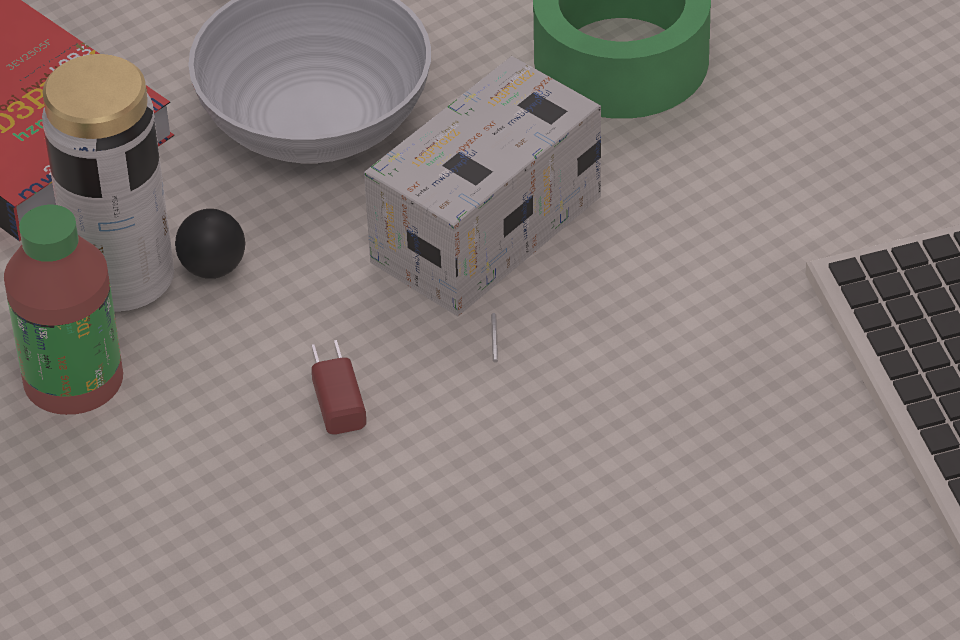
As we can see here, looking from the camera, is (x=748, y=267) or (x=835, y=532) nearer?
(x=835, y=532)

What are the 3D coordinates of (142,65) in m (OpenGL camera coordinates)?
(-0.206, 0.155, -2.029)

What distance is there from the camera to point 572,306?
1.88 m

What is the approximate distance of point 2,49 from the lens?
2001 millimetres

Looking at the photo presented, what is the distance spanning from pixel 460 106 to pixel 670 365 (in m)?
0.19

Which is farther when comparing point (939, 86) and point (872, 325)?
point (939, 86)

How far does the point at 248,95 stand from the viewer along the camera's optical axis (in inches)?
78.57

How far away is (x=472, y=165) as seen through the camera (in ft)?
6.08

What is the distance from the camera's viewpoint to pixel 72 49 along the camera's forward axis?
2.00 meters

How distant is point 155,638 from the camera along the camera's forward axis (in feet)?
5.65

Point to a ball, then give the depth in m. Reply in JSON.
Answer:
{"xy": [210, 243], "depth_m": 1.873}

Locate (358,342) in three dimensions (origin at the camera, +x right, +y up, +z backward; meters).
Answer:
(-0.068, -0.013, -1.864)

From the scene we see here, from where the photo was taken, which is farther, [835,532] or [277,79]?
[277,79]

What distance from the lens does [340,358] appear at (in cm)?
183.0

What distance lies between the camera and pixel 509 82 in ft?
6.24

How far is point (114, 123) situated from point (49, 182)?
0.15 metres

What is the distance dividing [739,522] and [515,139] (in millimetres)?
260

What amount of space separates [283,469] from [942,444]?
354mm
